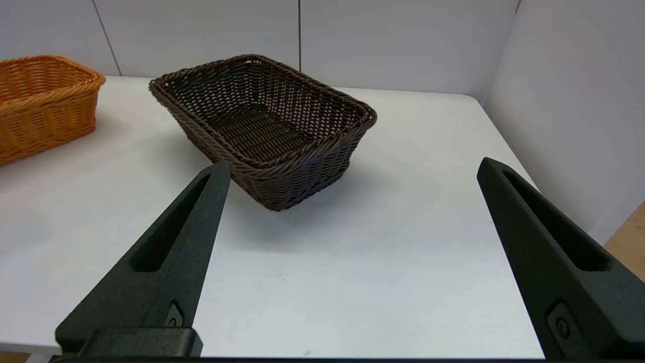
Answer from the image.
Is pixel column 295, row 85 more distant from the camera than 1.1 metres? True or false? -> false
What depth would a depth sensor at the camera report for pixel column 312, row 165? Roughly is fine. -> 0.40 metres
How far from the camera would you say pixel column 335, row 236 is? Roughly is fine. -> 0.40 metres
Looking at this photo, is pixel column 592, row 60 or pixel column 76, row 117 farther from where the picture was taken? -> pixel column 76, row 117
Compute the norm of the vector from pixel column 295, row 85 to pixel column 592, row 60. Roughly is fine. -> 0.43 metres
